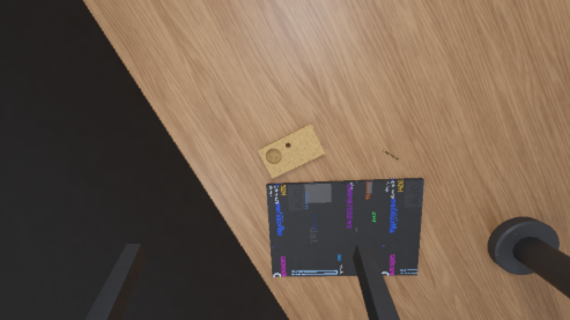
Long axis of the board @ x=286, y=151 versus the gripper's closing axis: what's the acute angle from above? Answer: ~27°
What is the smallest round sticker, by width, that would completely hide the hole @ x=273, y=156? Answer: ~2.4 centimetres
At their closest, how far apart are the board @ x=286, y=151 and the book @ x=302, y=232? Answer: ~1.1 centimetres
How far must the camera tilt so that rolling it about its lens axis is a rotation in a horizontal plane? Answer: ~11°
